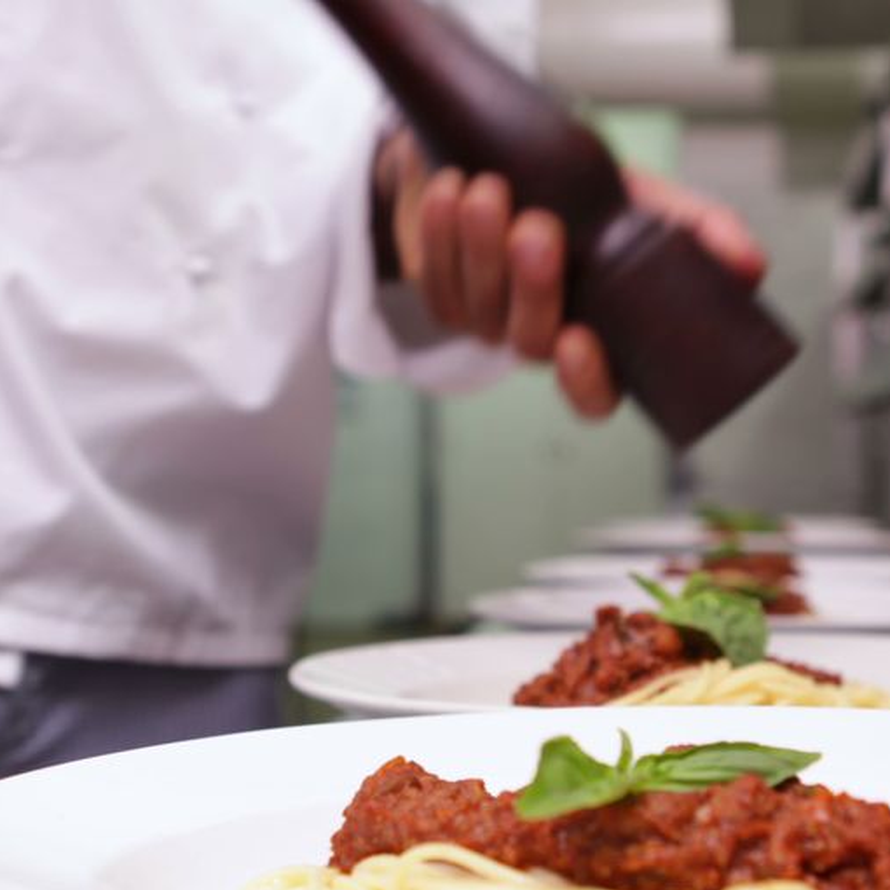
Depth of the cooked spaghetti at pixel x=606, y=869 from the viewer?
I'd say 516 millimeters.

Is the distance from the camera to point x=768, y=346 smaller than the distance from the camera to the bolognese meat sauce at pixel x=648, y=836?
No.

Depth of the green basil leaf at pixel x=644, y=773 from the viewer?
The depth is 514 millimeters.

